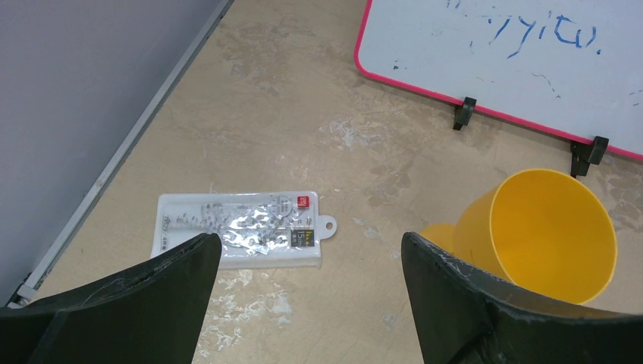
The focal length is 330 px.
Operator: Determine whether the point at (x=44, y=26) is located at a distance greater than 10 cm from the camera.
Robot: Yes
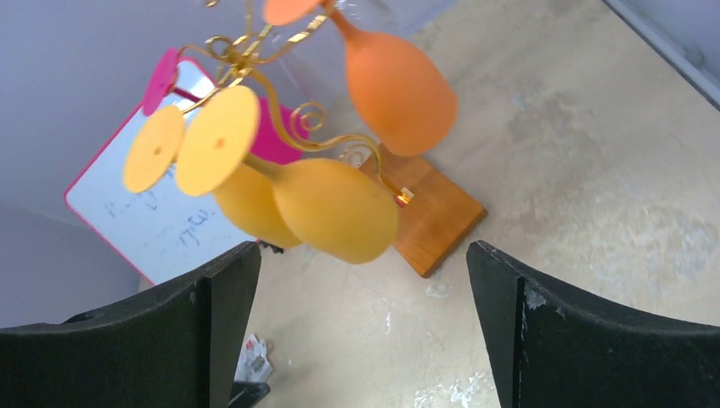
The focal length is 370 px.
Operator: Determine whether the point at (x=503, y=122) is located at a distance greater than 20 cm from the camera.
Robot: Yes
